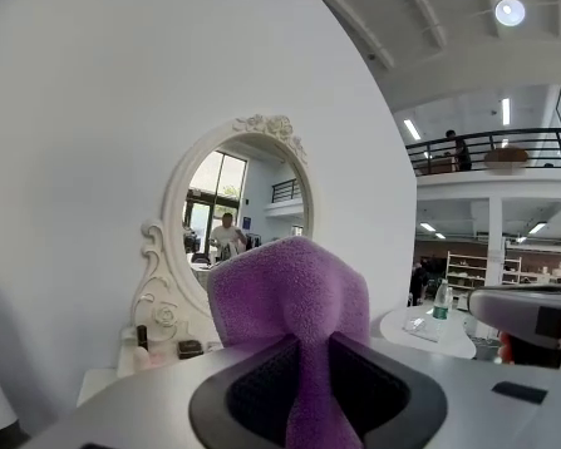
Input: Note to self: check how much farther the surface at column 162, row 159 is from the camera than the fluffy purple cloth at column 295, row 316.
Output: 33.4 cm more distance.
Input: Need the camera-distance difference: the surface at column 421, row 153 minus the surface at column 340, row 292.
Output: That's about 275.6 cm.
Input: From this vantage point, how far off is the surface at column 341, row 77?
Output: I'd estimate 84.7 cm.
